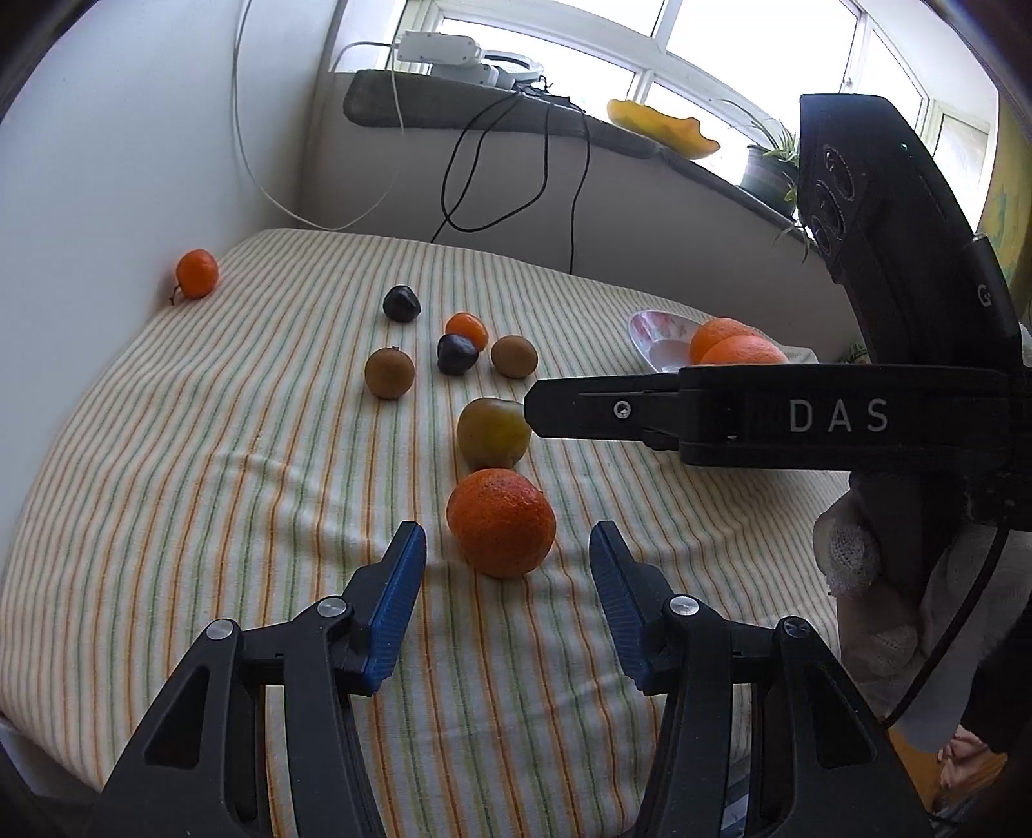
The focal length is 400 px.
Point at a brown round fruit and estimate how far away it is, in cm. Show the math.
Location: (388, 368)
Edge pixels: (389, 348), (389, 399)
Apparent size = 399 - 348 = 51 px
Physical size: about 2.5 cm
Distance = focal length * physical size / apparent size = 400 * 2.5 / 51 = 19.6 cm
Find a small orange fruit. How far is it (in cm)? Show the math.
Location: (464, 324)
Edge pixels: (449, 318), (487, 340)
Apparent size = sqrt((487 - 449)^2 + (340 - 318)^2) = 44 px
Physical size: about 2.8 cm
Distance = focal length * physical size / apparent size = 400 * 2.8 / 44 = 25.5 cm
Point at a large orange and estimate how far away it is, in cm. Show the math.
Location: (500, 516)
Edge pixels: (476, 472), (527, 573)
Apparent size = sqrt((527 - 476)^2 + (573 - 472)^2) = 113 px
Physical size: about 3.8 cm
Distance = focal length * physical size / apparent size = 400 * 3.8 / 113 = 13.5 cm
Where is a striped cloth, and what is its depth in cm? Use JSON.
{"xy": [227, 472], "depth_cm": 13.2}
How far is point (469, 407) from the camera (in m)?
0.17
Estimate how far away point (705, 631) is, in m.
0.06
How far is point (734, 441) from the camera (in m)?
0.06
